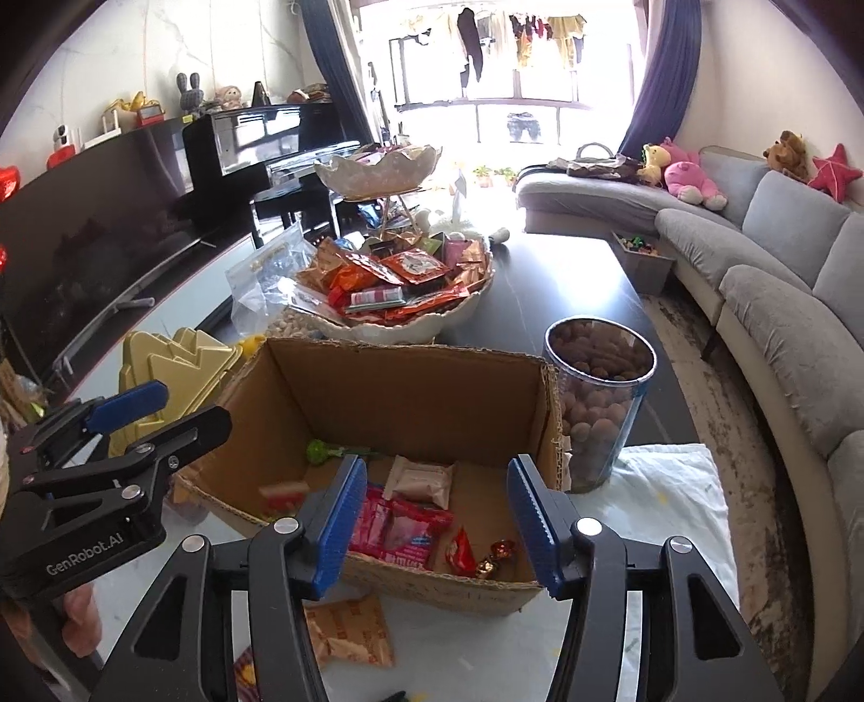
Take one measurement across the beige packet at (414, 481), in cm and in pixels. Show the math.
Real size ≈ 5.9 cm
Edge pixels: (387, 477), (451, 488)
Size in the image = √((451 - 387)² + (488 - 477)²) = 65 px
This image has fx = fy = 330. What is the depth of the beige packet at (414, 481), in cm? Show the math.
Depth = focal length · real size / size in the image = 330 · 5.9 / 65 = 30.0 cm
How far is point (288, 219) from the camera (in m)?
1.74
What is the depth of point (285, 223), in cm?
175.7
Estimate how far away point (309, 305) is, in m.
0.39
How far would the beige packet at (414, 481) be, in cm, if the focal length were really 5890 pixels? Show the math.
Depth = focal length · real size / size in the image = 5890 · 5.9 / 65 = 534.6 cm
